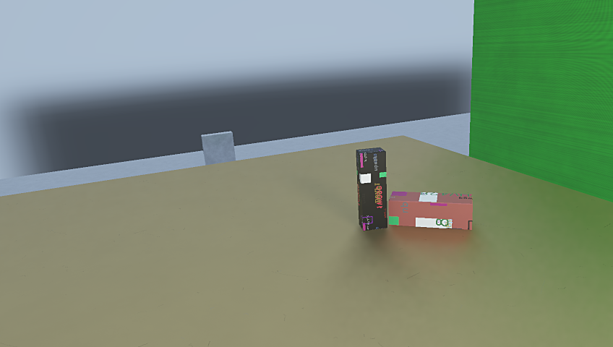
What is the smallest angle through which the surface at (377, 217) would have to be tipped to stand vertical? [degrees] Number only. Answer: 0
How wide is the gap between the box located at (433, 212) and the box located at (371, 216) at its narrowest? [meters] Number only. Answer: 0.004
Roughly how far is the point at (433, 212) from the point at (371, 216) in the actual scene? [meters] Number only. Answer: 0.074
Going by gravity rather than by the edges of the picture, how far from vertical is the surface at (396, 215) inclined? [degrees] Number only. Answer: 0
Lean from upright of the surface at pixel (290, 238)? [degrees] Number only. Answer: 90
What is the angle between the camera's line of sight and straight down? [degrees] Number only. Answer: 73
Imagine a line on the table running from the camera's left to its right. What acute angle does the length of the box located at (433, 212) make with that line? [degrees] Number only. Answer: 18
